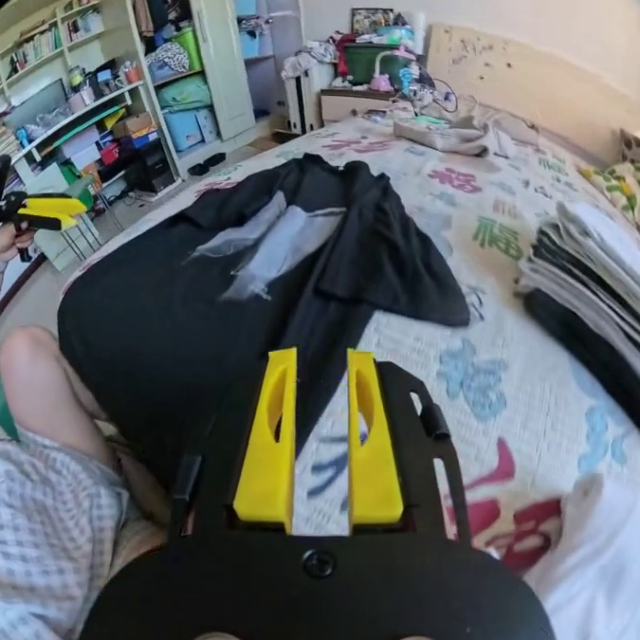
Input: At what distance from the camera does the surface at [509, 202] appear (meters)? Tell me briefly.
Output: From the lens, the surface at [509, 202] is about 0.467 meters away.
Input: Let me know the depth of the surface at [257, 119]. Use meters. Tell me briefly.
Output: Relative to the camera, the surface at [257, 119] sits at a depth of 2.138 meters.
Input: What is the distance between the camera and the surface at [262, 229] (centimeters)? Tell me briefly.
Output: In camera coordinates, the surface at [262, 229] has a depth of 43.0 centimeters.
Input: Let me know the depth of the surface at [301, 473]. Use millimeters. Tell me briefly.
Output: The camera is separated from the surface at [301, 473] by 208 millimeters.
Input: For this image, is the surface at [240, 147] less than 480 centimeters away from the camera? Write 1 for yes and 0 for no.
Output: 1
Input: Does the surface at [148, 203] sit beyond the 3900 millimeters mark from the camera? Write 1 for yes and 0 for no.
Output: 0
